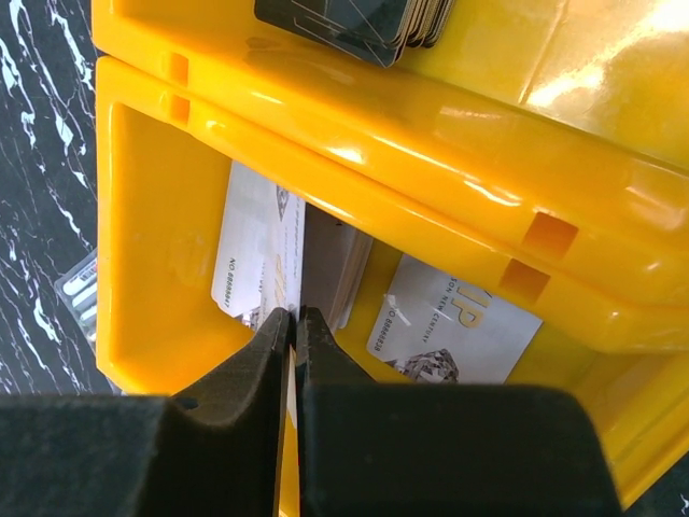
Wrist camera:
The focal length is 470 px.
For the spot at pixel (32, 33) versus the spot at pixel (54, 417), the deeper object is the spot at pixel (32, 33).
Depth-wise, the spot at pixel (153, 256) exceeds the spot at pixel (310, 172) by 6.5 cm.
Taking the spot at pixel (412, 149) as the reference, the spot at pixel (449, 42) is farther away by 6.1 cm.
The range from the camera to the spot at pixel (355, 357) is 20.7 cm.
